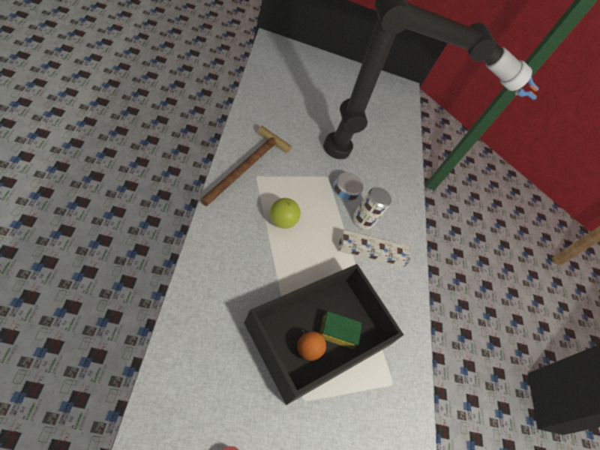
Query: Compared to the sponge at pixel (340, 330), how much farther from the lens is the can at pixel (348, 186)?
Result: Roughly 26 centimetres.
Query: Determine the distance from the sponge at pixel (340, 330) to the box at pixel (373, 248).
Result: Roughly 26 centimetres.
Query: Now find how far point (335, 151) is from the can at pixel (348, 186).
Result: Roughly 14 centimetres.
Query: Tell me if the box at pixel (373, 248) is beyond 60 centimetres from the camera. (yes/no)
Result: Yes.
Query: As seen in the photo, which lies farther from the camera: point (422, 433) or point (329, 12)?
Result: Point (329, 12).
